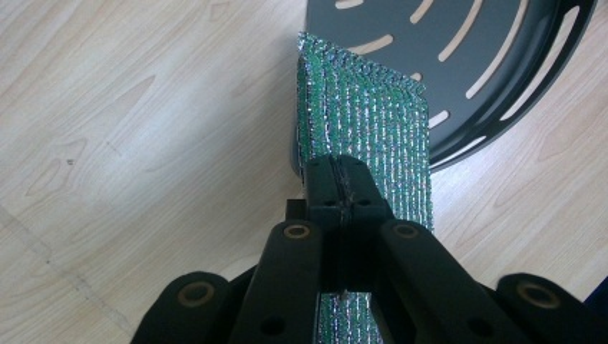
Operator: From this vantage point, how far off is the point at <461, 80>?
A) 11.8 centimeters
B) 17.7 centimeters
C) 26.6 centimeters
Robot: C
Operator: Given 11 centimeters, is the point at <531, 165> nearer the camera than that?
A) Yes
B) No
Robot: B
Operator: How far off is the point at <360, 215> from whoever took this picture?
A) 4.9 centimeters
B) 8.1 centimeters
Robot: B
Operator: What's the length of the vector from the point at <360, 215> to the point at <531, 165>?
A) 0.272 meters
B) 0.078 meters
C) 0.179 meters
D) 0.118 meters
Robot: A
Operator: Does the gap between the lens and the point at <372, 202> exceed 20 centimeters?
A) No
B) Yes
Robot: A
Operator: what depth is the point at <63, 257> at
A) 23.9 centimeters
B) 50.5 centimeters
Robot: A
